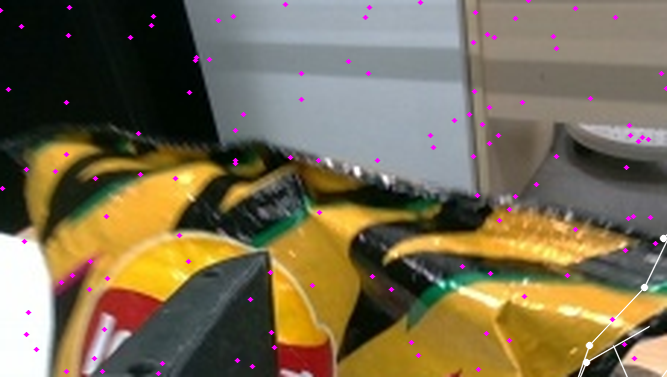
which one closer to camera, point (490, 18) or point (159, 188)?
point (159, 188)
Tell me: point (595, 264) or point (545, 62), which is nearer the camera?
point (595, 264)
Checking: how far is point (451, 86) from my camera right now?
~139 centimetres
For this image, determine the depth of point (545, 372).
~7 centimetres
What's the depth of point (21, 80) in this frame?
~150 centimetres
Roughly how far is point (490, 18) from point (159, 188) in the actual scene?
~127 centimetres
